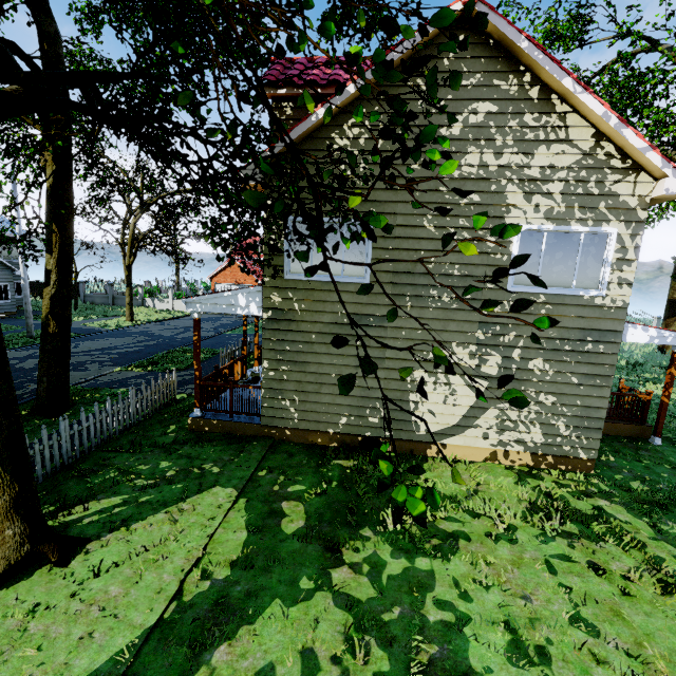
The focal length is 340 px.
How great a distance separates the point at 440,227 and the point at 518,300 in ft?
20.1

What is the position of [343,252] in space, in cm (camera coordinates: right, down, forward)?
(13, -194, 770)

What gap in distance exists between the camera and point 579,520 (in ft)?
20.5

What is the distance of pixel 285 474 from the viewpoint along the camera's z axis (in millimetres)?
7199

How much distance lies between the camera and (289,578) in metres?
4.75

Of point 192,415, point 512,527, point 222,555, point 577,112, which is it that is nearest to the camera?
point 222,555

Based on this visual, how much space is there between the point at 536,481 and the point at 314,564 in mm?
5339

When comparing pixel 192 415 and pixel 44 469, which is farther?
pixel 192 415

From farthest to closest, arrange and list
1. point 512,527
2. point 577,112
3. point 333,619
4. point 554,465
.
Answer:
point 554,465 > point 577,112 > point 512,527 > point 333,619

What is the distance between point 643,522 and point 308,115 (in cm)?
1025

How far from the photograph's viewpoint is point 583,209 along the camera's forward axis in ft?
22.9

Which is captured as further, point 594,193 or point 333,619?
point 594,193

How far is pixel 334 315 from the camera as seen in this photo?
7.95 meters

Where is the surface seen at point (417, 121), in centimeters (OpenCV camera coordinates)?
(166, -450, 704)

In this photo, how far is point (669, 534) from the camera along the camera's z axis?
602 cm

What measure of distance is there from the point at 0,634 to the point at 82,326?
24085 mm

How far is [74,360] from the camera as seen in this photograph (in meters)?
15.5

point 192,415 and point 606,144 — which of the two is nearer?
point 606,144

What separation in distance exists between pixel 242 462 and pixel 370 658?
4557 mm

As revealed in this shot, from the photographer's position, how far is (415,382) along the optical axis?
8.00 metres

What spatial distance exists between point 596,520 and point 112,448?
33.8 feet

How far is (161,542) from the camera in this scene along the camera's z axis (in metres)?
5.22

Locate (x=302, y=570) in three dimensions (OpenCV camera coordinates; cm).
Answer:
(-51, 337, 489)
